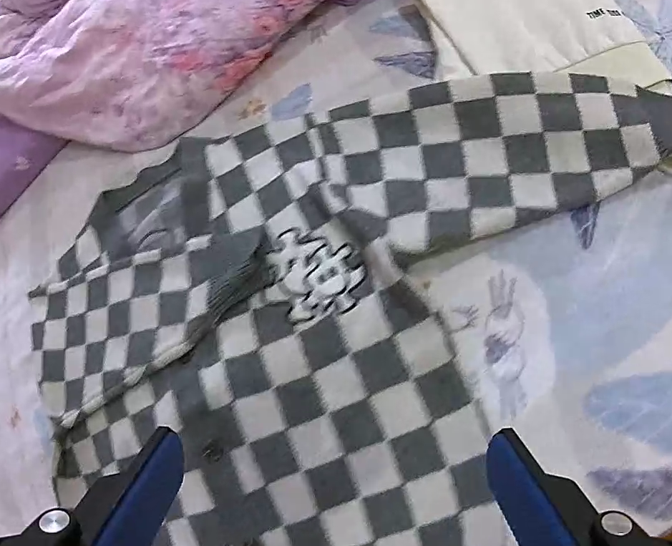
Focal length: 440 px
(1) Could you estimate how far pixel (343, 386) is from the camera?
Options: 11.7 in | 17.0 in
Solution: 17.0 in
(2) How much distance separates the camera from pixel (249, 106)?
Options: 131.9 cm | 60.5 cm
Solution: 60.5 cm
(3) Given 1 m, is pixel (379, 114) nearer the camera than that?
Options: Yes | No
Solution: Yes
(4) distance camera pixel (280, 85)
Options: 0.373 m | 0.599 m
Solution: 0.599 m
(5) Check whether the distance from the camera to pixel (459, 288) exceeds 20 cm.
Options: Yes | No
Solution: Yes
